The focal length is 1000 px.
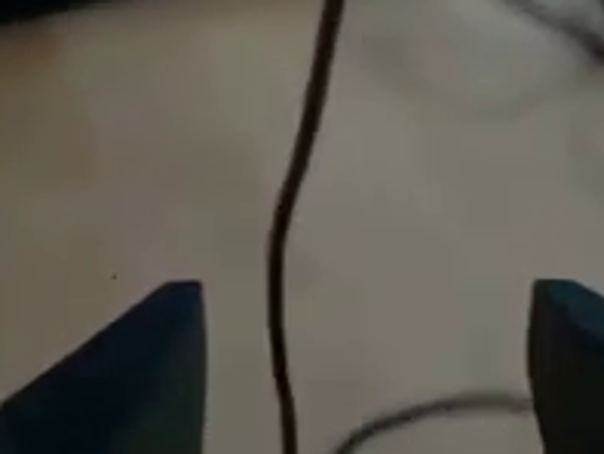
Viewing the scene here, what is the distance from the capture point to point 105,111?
307mm

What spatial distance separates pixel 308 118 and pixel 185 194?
45mm

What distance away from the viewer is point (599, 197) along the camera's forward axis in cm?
26.6

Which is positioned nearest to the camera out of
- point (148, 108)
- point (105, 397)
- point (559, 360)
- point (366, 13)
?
point (105, 397)

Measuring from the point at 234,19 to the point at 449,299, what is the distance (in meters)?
0.15

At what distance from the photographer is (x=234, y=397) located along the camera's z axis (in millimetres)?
223

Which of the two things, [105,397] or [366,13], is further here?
[366,13]

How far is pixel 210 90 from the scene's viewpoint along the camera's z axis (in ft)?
1.02

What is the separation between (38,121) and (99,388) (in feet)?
0.79

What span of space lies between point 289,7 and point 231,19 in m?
0.02

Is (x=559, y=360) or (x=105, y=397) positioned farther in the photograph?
(x=559, y=360)

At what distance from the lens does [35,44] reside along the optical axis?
0.34 metres

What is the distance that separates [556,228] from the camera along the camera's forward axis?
258mm

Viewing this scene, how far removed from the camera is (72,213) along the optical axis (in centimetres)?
27.1

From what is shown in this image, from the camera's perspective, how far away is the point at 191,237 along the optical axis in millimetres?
262

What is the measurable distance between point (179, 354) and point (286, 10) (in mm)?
273

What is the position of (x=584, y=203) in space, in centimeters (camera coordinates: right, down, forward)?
(7.4, -0.6, 26.5)

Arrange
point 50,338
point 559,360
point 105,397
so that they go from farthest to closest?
point 50,338
point 559,360
point 105,397

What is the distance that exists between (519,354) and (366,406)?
0.04 meters

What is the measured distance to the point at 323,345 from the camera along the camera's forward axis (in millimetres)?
232

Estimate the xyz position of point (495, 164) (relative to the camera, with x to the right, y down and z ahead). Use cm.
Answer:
(5.3, -1.8, 27.8)

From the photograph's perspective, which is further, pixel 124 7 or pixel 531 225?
pixel 124 7

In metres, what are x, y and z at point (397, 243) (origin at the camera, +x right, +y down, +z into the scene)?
(0.024, 0.004, 0.257)
